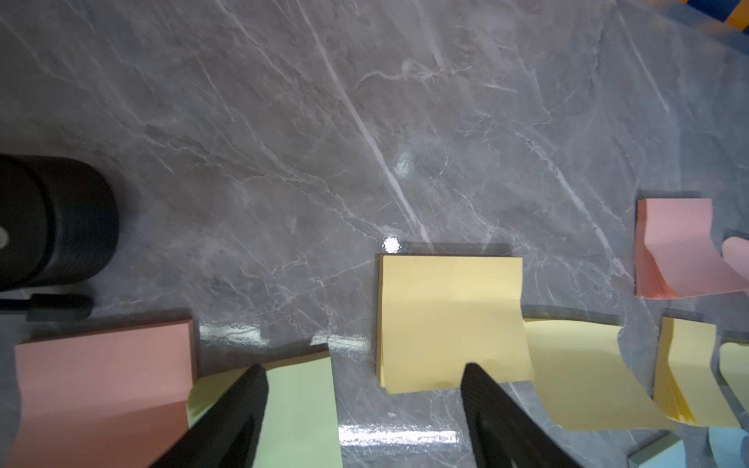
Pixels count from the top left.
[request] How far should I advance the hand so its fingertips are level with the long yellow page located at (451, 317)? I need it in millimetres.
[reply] 67 millimetres
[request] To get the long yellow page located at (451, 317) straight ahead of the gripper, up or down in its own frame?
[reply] down
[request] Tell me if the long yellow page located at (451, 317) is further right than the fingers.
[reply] yes
